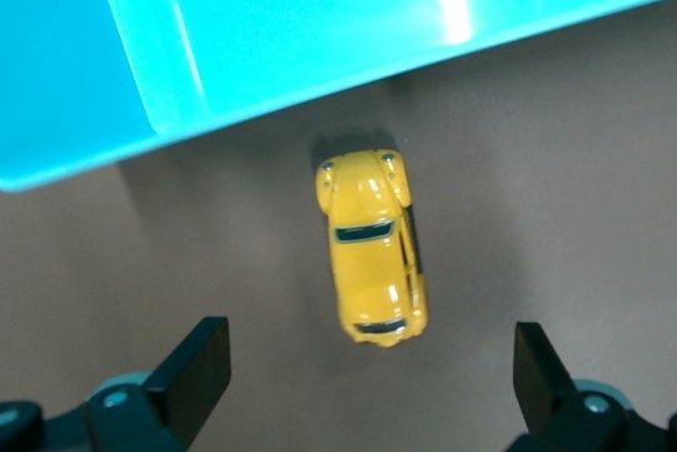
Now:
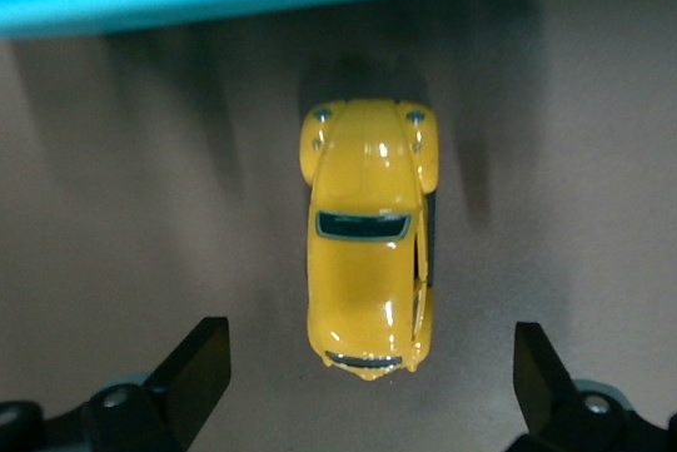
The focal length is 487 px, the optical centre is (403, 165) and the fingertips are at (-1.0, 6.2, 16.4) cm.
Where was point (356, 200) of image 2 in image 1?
[357, 217]
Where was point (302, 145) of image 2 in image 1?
[317, 188]
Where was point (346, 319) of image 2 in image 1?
[363, 300]
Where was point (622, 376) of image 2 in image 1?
[576, 315]
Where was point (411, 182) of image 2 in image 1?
[391, 199]
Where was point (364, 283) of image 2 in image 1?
[371, 271]
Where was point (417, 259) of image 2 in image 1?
[404, 249]
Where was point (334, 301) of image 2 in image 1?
[353, 287]
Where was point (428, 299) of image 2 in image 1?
[419, 280]
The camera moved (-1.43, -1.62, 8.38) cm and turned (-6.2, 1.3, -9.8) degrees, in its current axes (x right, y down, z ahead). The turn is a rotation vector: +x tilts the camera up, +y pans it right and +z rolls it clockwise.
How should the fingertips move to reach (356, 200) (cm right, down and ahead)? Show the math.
Same point in image 1: (357, 217)
Lens distortion: small
Corrected for the turn = (357, 217) rotated by (6.2, -1.3, 9.8) degrees = (342, 155)
Shift in y = 155 - 200 = -45 px
Pixels from centre = 155 - 165 = -10 px
Depth = (focal length × move down - pixels from centre × move ahead) / shift = (487 × (-1.62) - (-10) × 8.38) / (-45) = (-788.94 - (-83.8)) / (-45) = -705.14 / (-45) = 15.7 cm
Right of the camera = (x - centre x) × depth / focal length = (356 - 403) × 15.7 / 487 = -1.5 cm
Down from the camera = (y - centre y) × depth / focal length = (200 - 165) × 15.7 / 487 = 1.1 cm
Offset = (right, down, depth) - fingertips = (-1.5, 1.1, 15.7) - (-1.0, 6.2, 16.4) = (-0.5, -5.1, -0.7) cm
Would the fingertips close on that exact spot? no
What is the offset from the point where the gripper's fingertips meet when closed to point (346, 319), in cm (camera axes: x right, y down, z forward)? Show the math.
Same point in image 1: (363, 300)
Lens distortion: small
Corrected for the turn = (363, 300) rotated by (6.2, -1.3, 9.8) degrees = (335, 236)
Shift in y = 236 - 319 = -83 px
Pixels from centre = 236 - 165 = 71 px
Depth = (focal length × move down - pixels from centre × move ahead) / shift = (487 × (-1.62) - 71 × 8.38) / (-83) = (-788.94 - 594.98) / (-83) = -1383.92 / (-83) = 16.7 cm
Right of the camera = (x - centre x) × depth / focal length = (346 - 403) × 16.7 / 487 = -2.0 cm
Down from the camera = (y - centre y) × depth / focal length = (319 - 165) × 16.7 / 487 = 5.3 cm
Offset = (right, down, depth) - fingertips = (-2.0, 5.3, 16.7) - (-1.0, 6.2, 16.4) = (-1.0, -0.9, 0.3) cm
Would the fingertips close on that exact spot? yes
